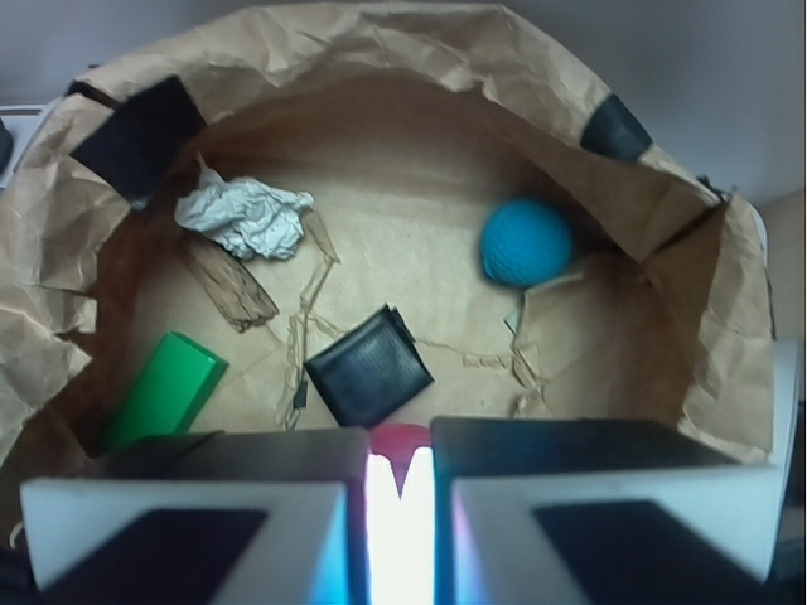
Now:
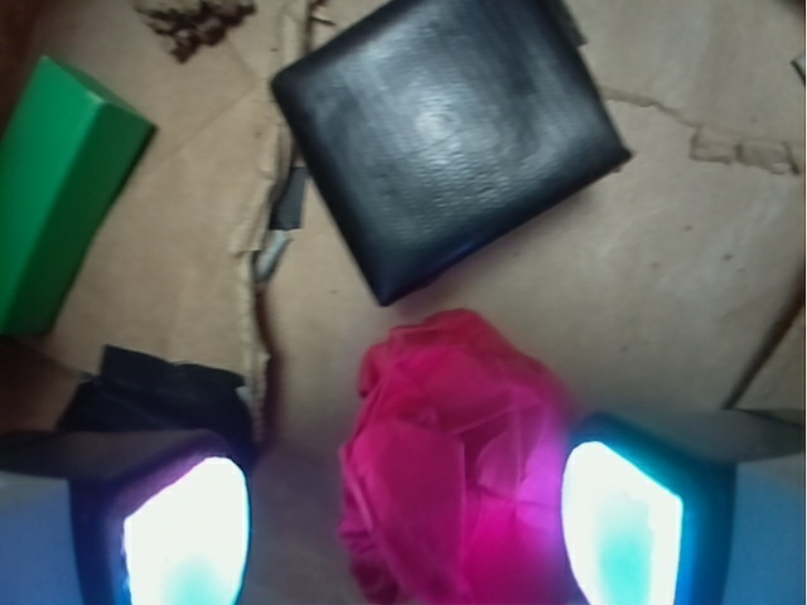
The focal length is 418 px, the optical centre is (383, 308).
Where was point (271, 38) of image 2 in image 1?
[288, 325]
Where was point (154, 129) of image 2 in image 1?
[228, 364]
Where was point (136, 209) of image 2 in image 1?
[219, 404]
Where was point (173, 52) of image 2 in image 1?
[238, 330]
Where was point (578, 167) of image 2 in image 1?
[416, 386]
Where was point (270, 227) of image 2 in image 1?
[293, 409]
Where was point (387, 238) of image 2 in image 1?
[353, 417]
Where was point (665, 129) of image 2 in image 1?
[452, 355]
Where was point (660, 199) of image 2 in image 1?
[453, 383]
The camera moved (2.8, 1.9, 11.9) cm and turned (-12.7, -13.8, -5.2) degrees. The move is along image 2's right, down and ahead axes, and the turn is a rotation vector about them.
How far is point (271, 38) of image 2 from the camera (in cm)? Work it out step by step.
In image 1: (288, 325)
Lens distortion: too large to triangulate
Estimated depth ~ 8.7 cm
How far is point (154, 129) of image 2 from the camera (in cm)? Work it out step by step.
In image 1: (228, 364)
Lens distortion: too large to triangulate
Estimated depth ~ 9.5 cm
